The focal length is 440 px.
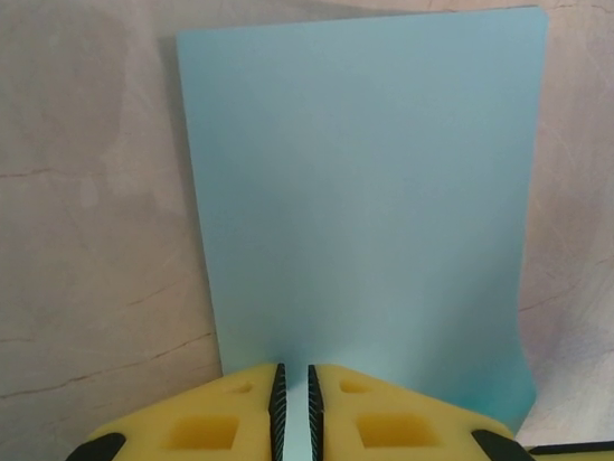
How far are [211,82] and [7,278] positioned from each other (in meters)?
0.042

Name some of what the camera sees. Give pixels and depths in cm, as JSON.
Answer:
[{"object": "paper", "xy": [366, 197], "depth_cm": 9.2}]

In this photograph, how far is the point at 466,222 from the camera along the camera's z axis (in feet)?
0.370

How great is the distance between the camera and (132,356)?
7.5 cm

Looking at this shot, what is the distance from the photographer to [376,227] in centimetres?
9.6

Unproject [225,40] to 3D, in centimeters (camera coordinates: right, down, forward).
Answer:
(-1.3, -3.0, 6.9)

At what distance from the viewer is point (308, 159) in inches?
3.23

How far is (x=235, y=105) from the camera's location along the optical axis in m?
0.072

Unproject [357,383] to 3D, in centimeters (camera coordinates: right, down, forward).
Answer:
(0.9, 2.8, 8.0)

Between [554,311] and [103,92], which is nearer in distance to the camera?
[103,92]

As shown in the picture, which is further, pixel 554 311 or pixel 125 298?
pixel 554 311

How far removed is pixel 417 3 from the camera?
0.087 metres

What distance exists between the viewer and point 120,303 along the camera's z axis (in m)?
0.072

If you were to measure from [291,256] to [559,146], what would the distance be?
0.299 feet

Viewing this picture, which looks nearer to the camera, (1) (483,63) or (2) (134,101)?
(2) (134,101)

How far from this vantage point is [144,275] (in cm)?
7.3

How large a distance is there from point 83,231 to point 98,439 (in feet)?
0.099

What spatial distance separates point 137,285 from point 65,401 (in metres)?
0.022
